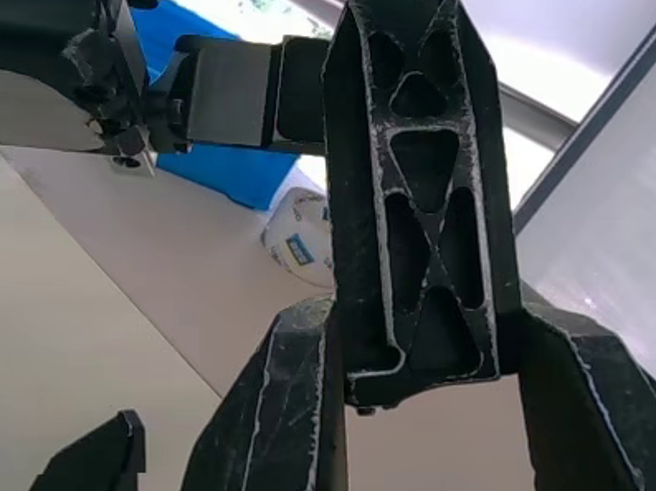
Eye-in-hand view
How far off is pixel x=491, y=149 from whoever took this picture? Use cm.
9.0cm, roughly.

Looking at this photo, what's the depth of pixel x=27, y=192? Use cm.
That's 42.4cm.

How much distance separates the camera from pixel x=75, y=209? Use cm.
About 43.7cm from the camera.

